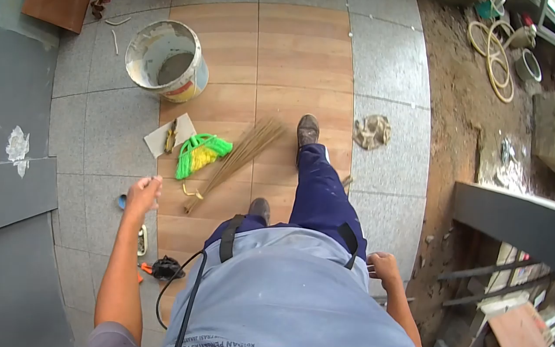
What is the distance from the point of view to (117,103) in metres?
1.246

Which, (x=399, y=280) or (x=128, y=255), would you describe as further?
(x=399, y=280)

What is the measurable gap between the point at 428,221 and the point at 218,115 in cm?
128.0

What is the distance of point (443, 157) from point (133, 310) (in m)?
1.585

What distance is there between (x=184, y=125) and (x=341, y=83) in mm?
817

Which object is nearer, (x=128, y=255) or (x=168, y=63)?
(x=128, y=255)

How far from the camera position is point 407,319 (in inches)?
18.69

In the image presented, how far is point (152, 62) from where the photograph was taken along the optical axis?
111.9 centimetres

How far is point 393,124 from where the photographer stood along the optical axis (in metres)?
1.309

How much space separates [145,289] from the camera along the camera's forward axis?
51.91 inches

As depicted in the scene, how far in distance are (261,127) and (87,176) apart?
1.028 meters

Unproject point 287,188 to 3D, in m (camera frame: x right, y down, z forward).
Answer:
(0.049, 0.073, 1.294)

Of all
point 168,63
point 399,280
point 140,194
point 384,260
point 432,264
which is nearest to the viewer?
point 140,194

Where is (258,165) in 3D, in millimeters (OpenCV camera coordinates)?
(-94, -37, 1305)

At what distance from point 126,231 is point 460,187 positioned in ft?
5.579

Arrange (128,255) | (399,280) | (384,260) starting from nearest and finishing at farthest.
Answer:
(128,255) < (399,280) < (384,260)

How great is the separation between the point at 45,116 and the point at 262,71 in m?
1.336

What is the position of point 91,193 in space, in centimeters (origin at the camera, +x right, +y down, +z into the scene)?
(-104.5, 9.4, 125.7)

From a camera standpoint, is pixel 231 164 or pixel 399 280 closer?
pixel 399 280

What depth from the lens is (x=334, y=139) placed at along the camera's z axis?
4.333ft

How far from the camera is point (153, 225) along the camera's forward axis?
1.289m

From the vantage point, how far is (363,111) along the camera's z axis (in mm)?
1295

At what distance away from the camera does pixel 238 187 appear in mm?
1301
